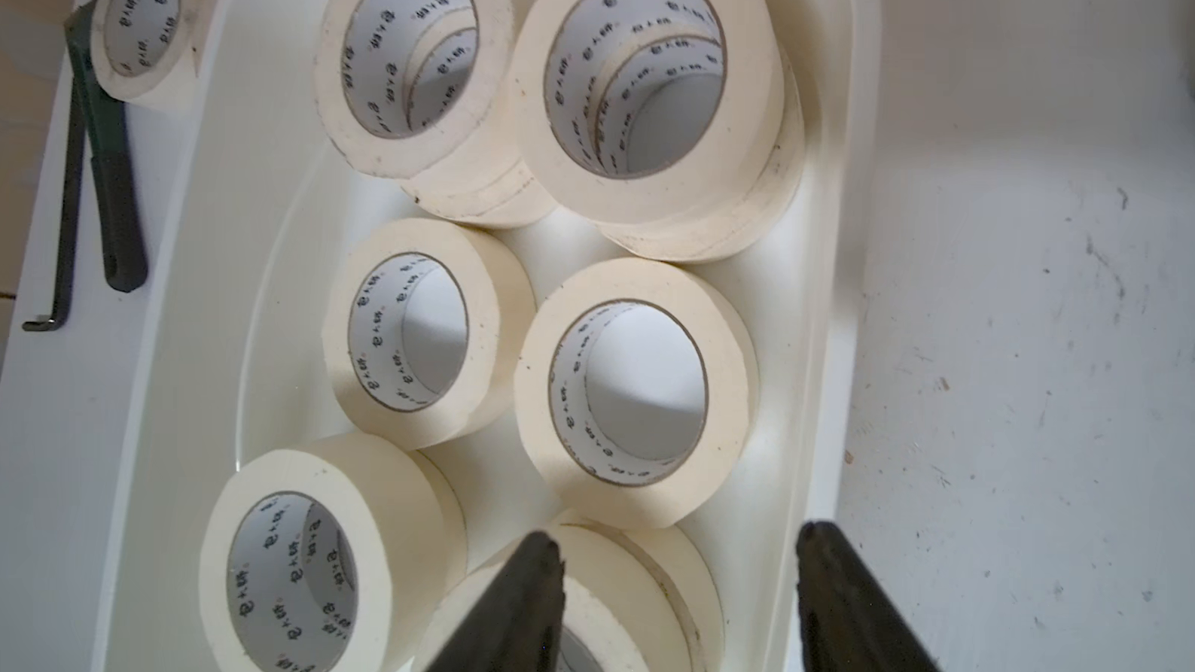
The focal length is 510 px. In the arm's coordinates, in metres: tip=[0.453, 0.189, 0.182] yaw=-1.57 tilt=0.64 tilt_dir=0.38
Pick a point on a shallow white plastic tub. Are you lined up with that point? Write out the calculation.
Shallow white plastic tub: at (275, 209)
Going straight down, the gripper lands at: (764, 430)
Offset right in the picture ≈ -0.271 m
Offset up in the picture ≈ 0.109 m
Picture right, in the arm's axes = (cos(yaw), sin(yaw)) = (cos(-1.57), sin(-1.57)) = (0.001, -1.000)
Picture up, in the arm's axes = (-sin(yaw), cos(yaw)) = (1.000, 0.001)
Move = offset right · picture right + offset up · picture up = -0.271 · (0.001, -1.000) + 0.109 · (1.000, 0.001) = (0.109, 0.271) m
Goal = tip + move = (0.453, 0.189) + (0.109, 0.271) = (0.562, 0.460) m
Length of the move = √(0.109² + 0.271²) = 0.292 m
Lined up (within 0.02 m)? 0.292 ≥ 0.02, so no
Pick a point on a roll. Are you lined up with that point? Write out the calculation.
Roll: at (421, 334)
Going straight down, the gripper lands at: (764, 430)
Offset right in the picture ≈ -0.209 m
Offset up in the picture ≈ 0.044 m
Picture right, in the arm's axes = (cos(yaw), sin(yaw)) = (cos(-1.57), sin(-1.57)) = (0.001, -1.000)
Picture up, in the arm's axes = (-sin(yaw), cos(yaw)) = (1.000, 0.001)
Move = offset right · picture right + offset up · picture up = -0.209 · (0.001, -1.000) + 0.044 · (1.000, 0.001) = (0.044, 0.209) m
Goal = tip + move = (0.453, 0.189) + (0.044, 0.209) = (0.497, 0.398) m
Length of the move = √(0.044² + 0.209²) = 0.214 m
Lined up (within 0.02 m)? 0.214 ≥ 0.02, so no
